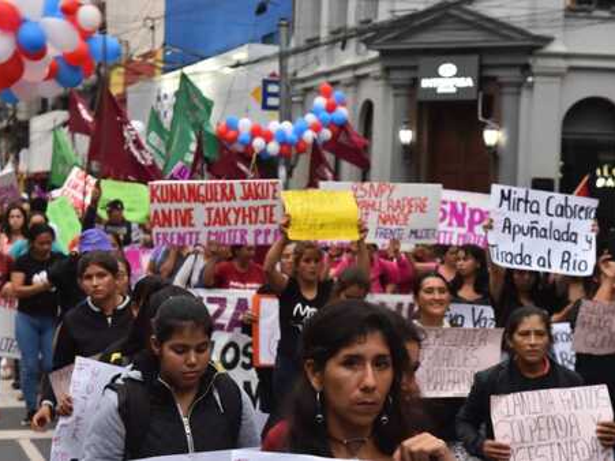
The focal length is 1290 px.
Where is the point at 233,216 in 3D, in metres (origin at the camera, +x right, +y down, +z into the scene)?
(-0.57, -0.11, 9.98)

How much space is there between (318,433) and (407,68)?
83.9ft

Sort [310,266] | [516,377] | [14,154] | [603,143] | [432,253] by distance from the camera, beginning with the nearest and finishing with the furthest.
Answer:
[516,377] < [310,266] < [432,253] < [603,143] < [14,154]

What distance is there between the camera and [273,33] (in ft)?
129

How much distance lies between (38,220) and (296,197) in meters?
3.31

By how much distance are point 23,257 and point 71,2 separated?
15.5 feet

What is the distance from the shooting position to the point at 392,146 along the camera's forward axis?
94.4 feet

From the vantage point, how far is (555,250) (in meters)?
9.08

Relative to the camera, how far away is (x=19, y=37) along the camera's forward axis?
13.6m

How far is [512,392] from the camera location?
218 inches

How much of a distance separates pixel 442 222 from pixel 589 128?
1634 centimetres

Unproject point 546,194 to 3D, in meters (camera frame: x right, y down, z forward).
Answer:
(1.74, -0.26, 9.40)

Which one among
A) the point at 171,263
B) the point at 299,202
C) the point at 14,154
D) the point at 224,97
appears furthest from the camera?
the point at 14,154

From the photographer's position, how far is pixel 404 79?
2832 cm

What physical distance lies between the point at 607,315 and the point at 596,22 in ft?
65.9

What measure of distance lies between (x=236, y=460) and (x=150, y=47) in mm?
45346

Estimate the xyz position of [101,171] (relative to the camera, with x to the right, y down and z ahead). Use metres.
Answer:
(-2.36, -0.68, 14.73)

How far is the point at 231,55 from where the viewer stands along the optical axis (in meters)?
38.2

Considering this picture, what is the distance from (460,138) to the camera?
92.8 ft

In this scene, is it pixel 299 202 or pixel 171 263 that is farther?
pixel 171 263

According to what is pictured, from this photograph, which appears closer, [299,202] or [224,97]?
[299,202]

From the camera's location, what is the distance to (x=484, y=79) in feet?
89.7

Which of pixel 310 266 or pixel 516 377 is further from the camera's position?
pixel 310 266
